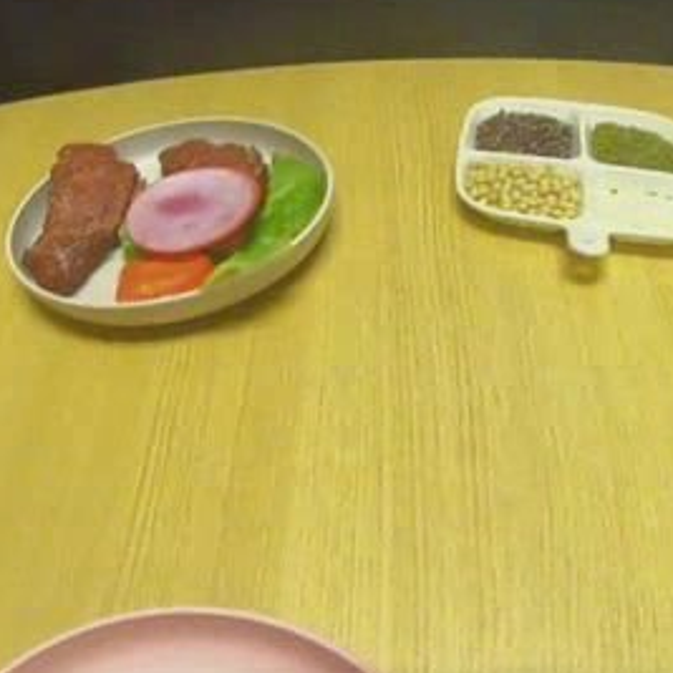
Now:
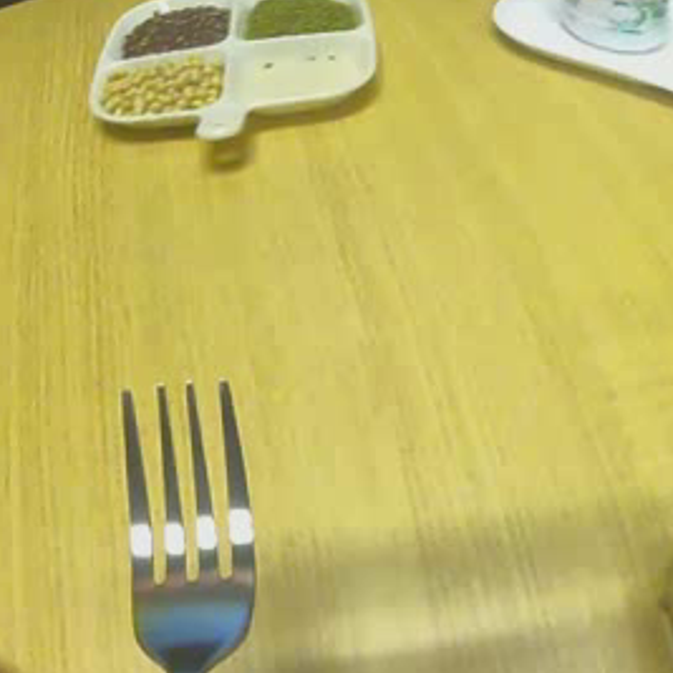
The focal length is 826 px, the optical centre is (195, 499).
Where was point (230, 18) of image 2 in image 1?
[577, 135]
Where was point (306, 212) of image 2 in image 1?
[652, 338]
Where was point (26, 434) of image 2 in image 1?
[402, 480]
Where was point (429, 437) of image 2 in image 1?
out of view
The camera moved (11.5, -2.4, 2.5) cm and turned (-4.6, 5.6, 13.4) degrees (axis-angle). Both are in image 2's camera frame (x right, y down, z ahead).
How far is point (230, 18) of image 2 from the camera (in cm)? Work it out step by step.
Match in image 1: (577, 135)
Lens distortion: too large to triangulate
Estimated depth: about 43.4 cm
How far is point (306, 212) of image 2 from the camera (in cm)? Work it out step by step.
Match in image 1: (652, 338)
Lens distortion: too large to triangulate
Estimated depth: about 34.8 cm
